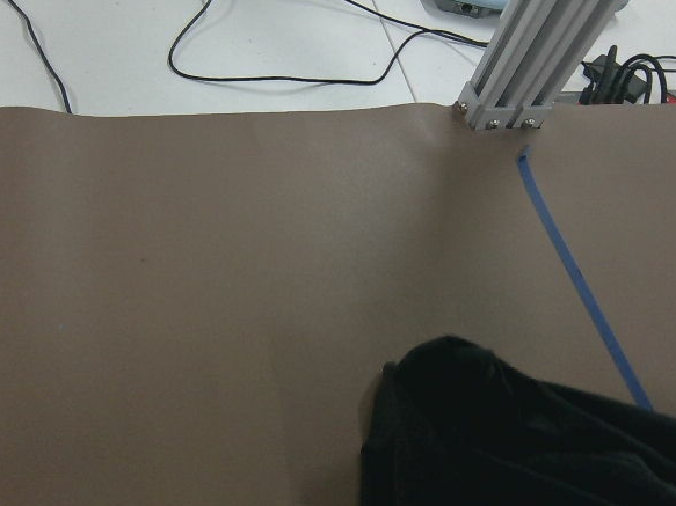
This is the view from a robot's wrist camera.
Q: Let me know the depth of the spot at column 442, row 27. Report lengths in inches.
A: About 26.9 inches
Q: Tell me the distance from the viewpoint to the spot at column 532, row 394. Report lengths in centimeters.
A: About 23.3 centimeters
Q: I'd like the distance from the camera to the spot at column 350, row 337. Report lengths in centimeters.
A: About 31.4 centimeters
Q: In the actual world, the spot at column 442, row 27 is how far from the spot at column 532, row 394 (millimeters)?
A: About 569 millimeters
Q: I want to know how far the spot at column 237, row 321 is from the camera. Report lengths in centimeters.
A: About 30.6 centimeters
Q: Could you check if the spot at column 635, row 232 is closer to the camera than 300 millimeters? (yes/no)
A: No
